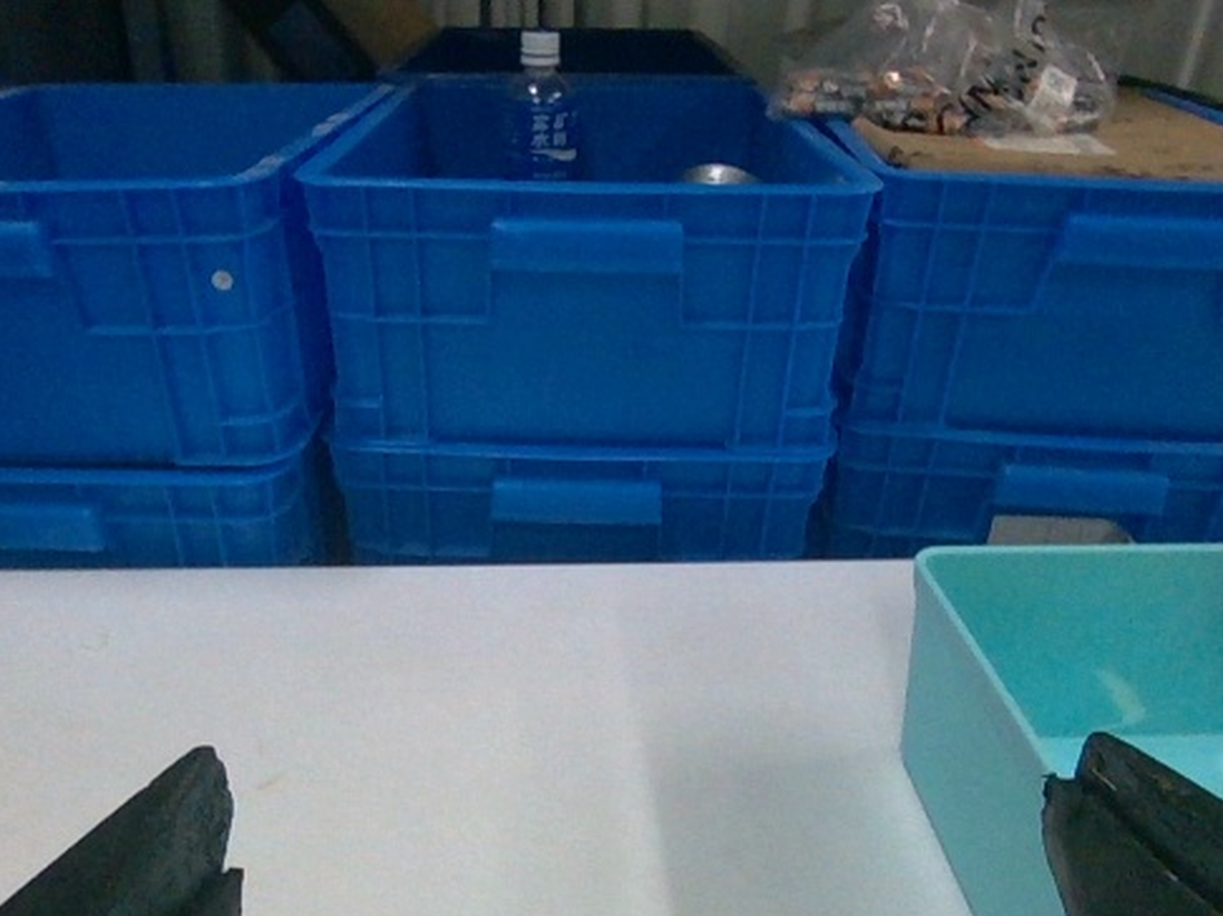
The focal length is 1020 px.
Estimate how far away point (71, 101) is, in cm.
84.7
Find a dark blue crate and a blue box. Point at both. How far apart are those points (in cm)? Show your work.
Dark blue crate: at (1040, 305), depth ≈ 60.5 cm
Blue box: at (632, 305), depth ≈ 57.2 cm
Gap in the image plane ≈ 24.5 cm
Depth gap = 60.5 - 57.2 = 3.3 cm
Straight-line distance = sqrt(gap in the image plane^2 + depth gap^2) = sqrt(24.5^2 + 3.3^2) = 24.7 cm
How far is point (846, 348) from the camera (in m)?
0.650
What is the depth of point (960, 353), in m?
0.624
